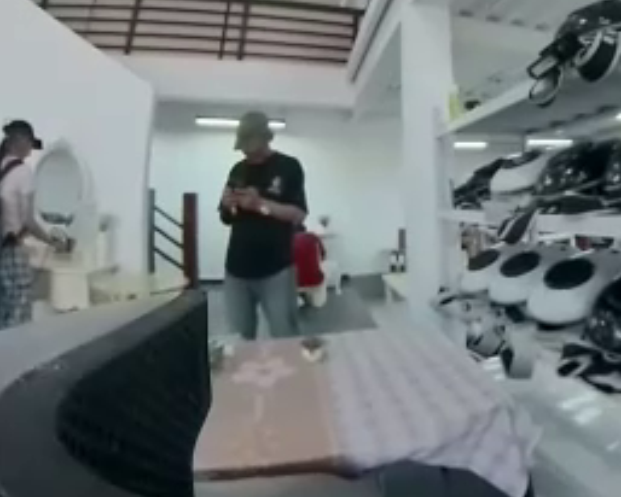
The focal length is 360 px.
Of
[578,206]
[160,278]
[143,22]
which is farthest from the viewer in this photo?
[143,22]

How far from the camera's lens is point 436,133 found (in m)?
1.755

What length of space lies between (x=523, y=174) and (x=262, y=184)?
4.364 ft

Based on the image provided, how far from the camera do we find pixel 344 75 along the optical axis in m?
4.081

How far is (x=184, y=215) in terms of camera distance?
4.200 m

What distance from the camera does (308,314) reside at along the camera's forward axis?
4.096 meters

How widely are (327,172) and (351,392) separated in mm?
4441

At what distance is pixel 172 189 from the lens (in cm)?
517.8

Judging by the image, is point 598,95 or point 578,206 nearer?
point 578,206

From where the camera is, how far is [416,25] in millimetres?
1772

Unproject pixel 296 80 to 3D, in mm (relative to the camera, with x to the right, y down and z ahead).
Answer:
(-257, -1897, 4081)

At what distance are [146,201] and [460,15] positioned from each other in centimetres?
271.6

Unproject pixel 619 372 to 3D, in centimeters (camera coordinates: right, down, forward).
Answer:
(69.9, 37.1, 72.1)

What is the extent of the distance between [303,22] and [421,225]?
3479 millimetres

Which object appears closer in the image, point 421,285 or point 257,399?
point 257,399

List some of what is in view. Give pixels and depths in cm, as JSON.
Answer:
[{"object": "table", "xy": [368, 389], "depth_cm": 101.4}, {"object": "person", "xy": [254, 220], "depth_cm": 201.4}]

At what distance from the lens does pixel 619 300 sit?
73.2 centimetres

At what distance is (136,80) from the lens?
2672mm
